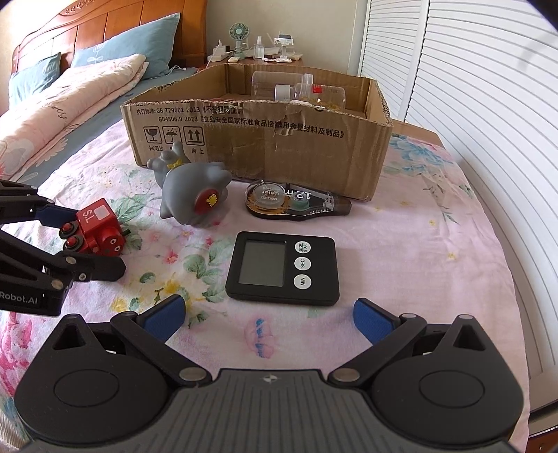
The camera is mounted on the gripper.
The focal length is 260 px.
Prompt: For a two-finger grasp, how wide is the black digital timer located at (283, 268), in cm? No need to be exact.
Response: I'd estimate 7 cm.

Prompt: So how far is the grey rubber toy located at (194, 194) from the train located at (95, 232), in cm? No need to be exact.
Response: Looks like 8 cm.

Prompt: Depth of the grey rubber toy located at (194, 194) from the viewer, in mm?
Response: It's roughly 173 mm from the lens.

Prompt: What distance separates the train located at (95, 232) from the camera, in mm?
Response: Close to 158 mm.

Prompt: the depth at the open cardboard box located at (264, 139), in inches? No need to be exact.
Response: The camera is 8 in from the open cardboard box located at (264, 139).

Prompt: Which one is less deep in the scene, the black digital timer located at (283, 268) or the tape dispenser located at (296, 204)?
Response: The black digital timer sits closer.

